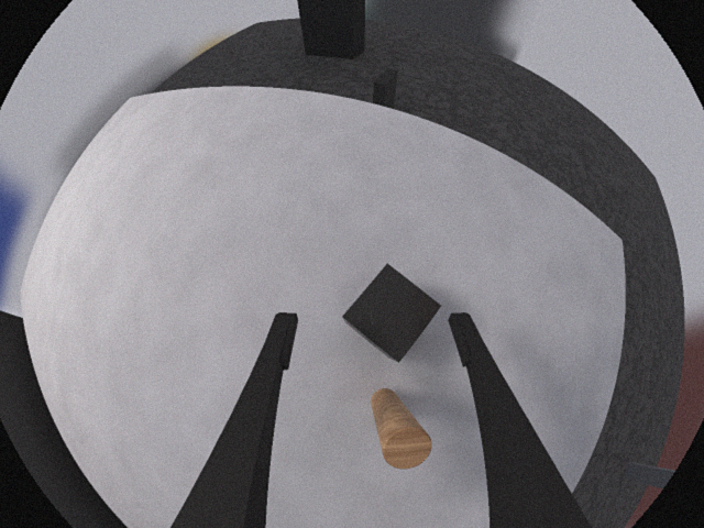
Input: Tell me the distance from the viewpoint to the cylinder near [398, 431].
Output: 2.6 inches
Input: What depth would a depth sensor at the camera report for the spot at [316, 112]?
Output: 8.9 inches
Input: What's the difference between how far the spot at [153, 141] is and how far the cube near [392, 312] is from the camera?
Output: 4.6 inches
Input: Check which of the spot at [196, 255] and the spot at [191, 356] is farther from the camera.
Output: The spot at [196, 255]
